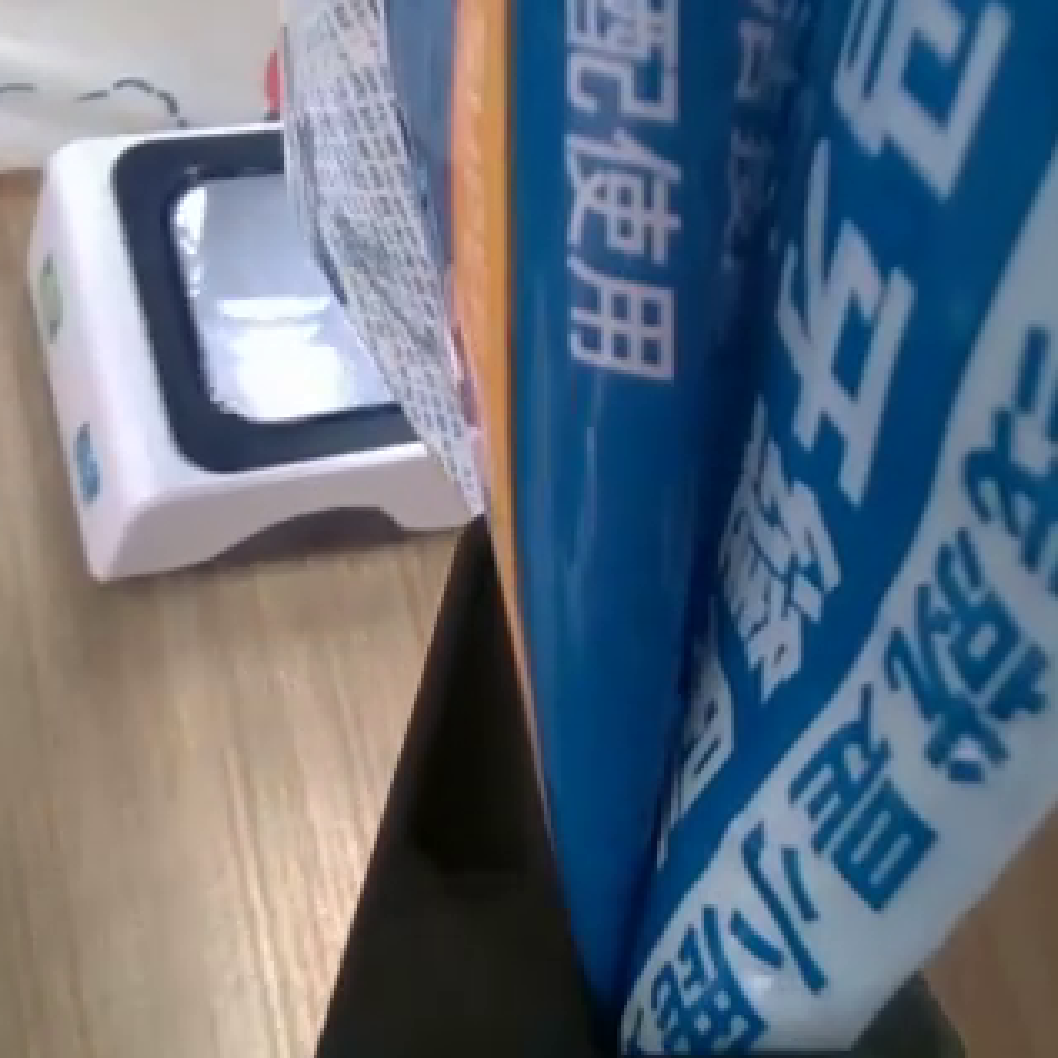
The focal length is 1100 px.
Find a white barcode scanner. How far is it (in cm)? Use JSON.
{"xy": [245, 455], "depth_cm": 23.7}
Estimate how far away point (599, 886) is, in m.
0.070
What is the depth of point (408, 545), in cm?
30.7
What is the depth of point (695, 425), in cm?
5.5
